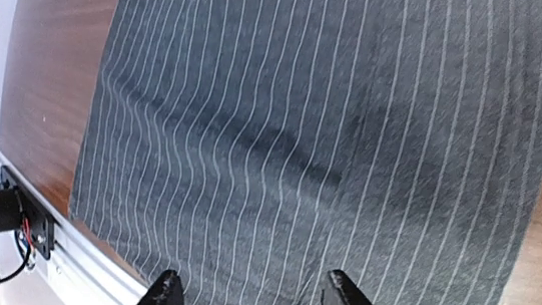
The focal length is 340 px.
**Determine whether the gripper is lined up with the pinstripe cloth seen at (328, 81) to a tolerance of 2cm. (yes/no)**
no

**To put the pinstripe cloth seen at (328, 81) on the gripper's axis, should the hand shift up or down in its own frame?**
up

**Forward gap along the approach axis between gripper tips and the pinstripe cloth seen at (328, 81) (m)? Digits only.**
0.112

